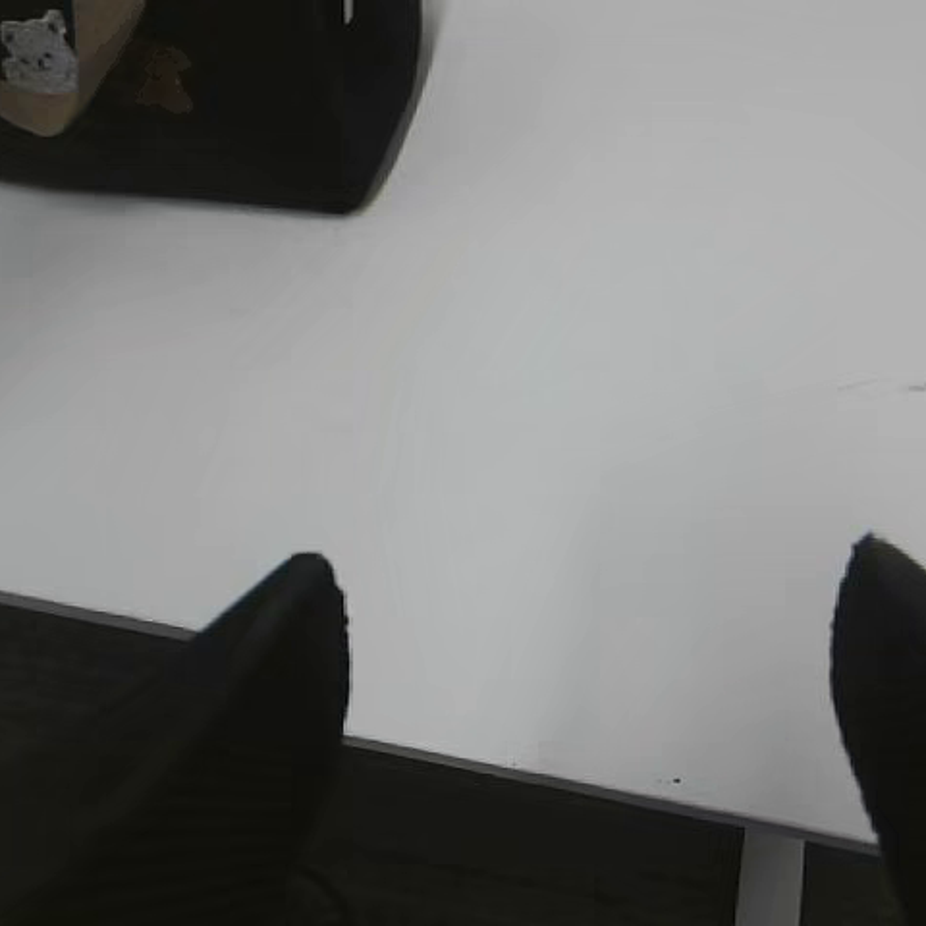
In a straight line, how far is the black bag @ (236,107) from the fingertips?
about 37.3 cm
